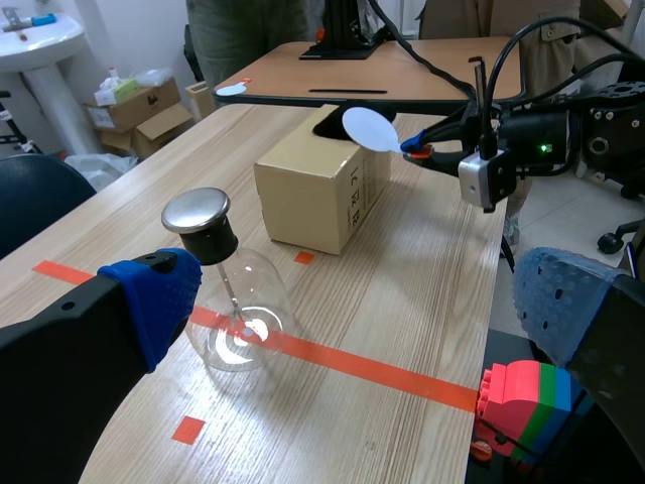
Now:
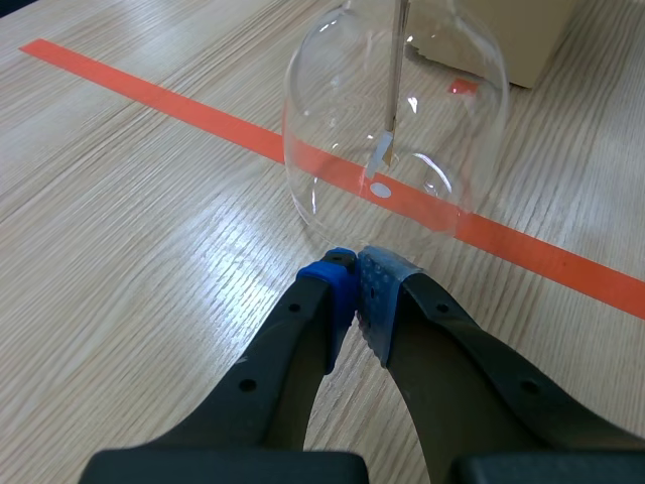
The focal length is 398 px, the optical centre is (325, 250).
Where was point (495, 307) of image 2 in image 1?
[301, 388]
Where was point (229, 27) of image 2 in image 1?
[164, 237]
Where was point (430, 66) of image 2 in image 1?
[284, 248]
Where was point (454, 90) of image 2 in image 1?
[295, 262]
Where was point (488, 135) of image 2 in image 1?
[311, 289]
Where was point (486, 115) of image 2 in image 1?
[312, 276]
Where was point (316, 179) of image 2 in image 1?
[212, 331]
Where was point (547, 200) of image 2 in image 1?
[338, 323]
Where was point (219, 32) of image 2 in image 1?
[158, 241]
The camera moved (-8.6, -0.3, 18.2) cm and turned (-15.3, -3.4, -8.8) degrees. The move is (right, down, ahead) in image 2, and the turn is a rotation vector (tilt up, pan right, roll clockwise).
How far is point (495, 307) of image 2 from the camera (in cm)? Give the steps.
In image 1: (301, 388)
Lens distortion: small
Corrected for the turn = (301, 388) rotated by (15.3, 3.4, 8.8) degrees = (314, 274)
Shift in x = 314 - 495 = -181 px
Pixels from centre = 314 - 325 = -11 px
Depth = (focal length * move right - pixels from centre * move ahead) / shift = (398 * (-8.6) - (-11) * 18.2) / (-181) = (-3422.8 - (-200.2)) / (-181) = -3222.6 / (-181) = 17.8 cm
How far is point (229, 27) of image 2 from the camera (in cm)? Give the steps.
In image 1: (164, 237)
Lens distortion: small
Corrected for the turn = (164, 237) rotated by (15.3, 3.4, 8.8) degrees = (195, 105)
Shift in y = 105 - 27 = 78 px
Pixels from centre = 105 - 250 = -145 px
Depth = (focal length * move down - pixels from centre * move ahead) / shift = (398 * (-0.3) - (-145) * 18.2) / 78 = (-119.4 - (-2639)) / 78 = 2519.6 / 78 = 32.3 cm
